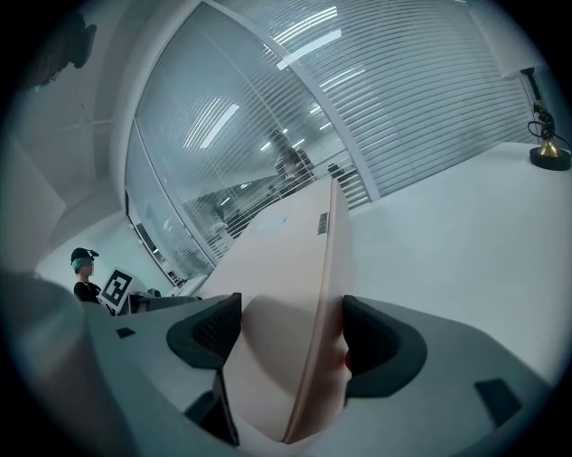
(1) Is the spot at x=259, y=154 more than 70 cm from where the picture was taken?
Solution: no
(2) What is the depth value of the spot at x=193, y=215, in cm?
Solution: 82.6
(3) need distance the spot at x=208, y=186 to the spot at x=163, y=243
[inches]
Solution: 46.2
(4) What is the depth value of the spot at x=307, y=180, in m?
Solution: 0.491
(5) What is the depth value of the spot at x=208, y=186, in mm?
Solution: 670
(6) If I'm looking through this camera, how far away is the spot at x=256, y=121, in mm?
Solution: 449
